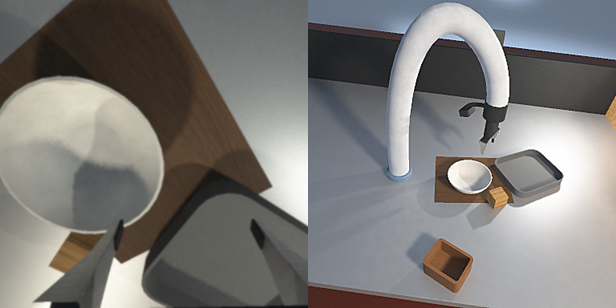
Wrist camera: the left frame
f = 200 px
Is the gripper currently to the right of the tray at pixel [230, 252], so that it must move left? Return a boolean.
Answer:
False
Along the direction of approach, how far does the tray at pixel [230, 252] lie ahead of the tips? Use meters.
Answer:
0.104 meters
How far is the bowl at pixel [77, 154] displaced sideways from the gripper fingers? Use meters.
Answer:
Left: 0.117 meters
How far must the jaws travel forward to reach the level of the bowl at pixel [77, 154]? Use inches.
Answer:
4.3 inches
